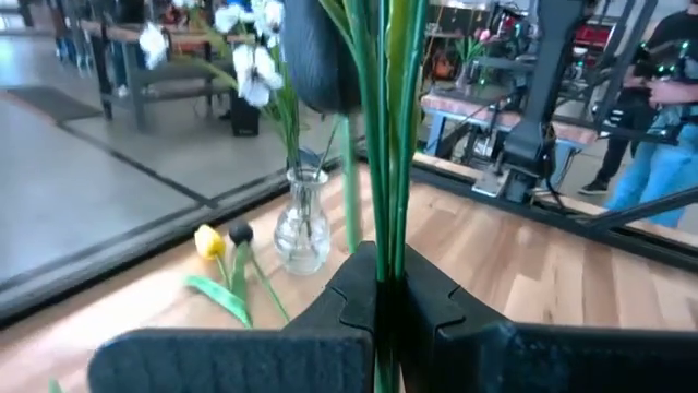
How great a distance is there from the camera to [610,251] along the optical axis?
61.4 centimetres

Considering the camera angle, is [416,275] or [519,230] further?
[519,230]

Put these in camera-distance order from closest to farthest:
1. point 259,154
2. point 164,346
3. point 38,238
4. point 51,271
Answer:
point 164,346 → point 51,271 → point 38,238 → point 259,154

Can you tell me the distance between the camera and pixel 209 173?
2744 mm

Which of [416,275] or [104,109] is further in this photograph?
[104,109]

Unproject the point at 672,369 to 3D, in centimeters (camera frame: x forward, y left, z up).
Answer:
(3.6, -3.3, -1.7)

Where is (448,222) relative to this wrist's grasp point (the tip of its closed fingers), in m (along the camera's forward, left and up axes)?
(0.534, -0.167, -0.022)

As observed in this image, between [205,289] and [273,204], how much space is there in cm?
23.7

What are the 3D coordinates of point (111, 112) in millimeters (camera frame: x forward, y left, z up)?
(3535, 2420, 875)

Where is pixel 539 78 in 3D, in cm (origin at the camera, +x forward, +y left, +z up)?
(58.4, -31.3, 20.2)

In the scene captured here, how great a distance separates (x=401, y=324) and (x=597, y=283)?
58.1cm

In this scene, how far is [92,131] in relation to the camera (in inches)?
123.95

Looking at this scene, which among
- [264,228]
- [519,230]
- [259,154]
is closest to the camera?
[264,228]

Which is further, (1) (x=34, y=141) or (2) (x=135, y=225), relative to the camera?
(1) (x=34, y=141)

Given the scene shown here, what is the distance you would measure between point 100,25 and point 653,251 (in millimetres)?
4066

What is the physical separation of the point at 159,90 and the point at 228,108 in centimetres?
74.3

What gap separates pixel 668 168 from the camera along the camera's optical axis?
1.596 m

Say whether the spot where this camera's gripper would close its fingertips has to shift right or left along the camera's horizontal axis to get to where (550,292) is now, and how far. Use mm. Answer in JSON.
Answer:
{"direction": "right", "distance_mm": 271}

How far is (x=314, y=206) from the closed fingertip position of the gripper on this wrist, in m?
0.327

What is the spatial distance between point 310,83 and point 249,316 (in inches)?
13.63

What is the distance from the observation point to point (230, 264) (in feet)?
1.527

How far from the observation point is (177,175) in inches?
103.73

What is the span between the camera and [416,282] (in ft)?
0.255

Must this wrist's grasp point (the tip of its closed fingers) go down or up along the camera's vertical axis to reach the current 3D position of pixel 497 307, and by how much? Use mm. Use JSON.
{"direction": "down", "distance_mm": 120}

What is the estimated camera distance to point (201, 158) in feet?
9.694

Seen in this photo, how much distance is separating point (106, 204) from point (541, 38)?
244.6 centimetres

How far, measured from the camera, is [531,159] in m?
0.638
